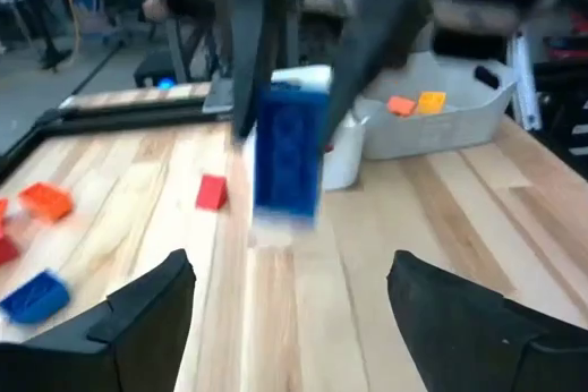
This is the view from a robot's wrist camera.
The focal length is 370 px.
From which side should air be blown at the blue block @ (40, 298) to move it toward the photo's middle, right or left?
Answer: Left
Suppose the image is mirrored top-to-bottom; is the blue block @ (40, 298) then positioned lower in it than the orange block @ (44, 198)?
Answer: No
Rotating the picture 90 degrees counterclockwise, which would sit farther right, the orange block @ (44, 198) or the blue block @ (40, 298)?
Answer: The blue block
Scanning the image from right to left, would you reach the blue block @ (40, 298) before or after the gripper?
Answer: After
